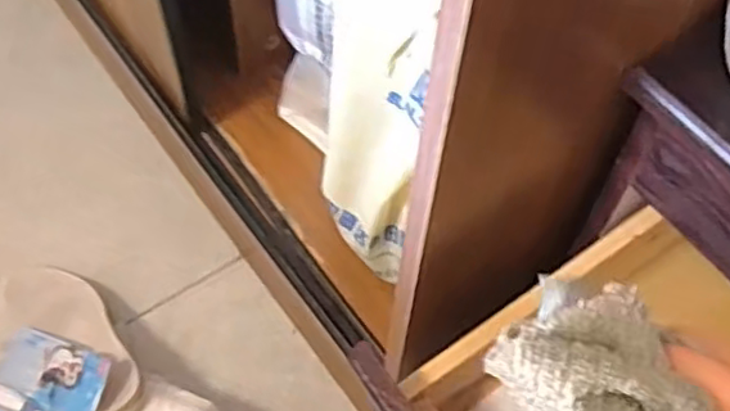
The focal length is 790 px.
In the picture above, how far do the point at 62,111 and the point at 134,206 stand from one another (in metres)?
0.188

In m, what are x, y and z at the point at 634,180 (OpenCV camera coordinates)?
(0.161, -0.015, 0.480)

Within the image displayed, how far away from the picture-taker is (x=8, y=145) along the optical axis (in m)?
0.887

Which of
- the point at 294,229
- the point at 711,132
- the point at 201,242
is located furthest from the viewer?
the point at 201,242

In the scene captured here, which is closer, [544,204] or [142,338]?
[544,204]

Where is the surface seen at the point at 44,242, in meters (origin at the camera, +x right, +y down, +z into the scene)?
(-0.341, 0.039, 0.827)

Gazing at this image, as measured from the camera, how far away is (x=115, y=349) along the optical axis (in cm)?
71.3

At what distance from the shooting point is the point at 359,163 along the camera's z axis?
24.59 inches

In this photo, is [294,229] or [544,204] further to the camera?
[294,229]

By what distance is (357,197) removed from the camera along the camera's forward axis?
24.98 inches

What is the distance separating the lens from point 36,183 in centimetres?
86.0

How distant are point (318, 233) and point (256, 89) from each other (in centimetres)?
19.0

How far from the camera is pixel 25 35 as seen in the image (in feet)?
3.482

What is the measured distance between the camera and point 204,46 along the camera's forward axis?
2.415 feet

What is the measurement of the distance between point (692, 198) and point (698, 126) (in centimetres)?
5.6

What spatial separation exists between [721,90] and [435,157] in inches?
6.32

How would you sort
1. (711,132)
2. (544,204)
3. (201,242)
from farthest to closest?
(201,242) → (544,204) → (711,132)

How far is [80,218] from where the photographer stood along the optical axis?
2.767 ft

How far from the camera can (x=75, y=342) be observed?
72.4 cm

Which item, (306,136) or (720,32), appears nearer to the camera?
(720,32)

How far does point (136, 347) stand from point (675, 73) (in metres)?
0.557

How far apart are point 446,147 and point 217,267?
0.511 meters

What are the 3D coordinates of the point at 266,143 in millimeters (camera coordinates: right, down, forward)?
(-101, -63, 802)
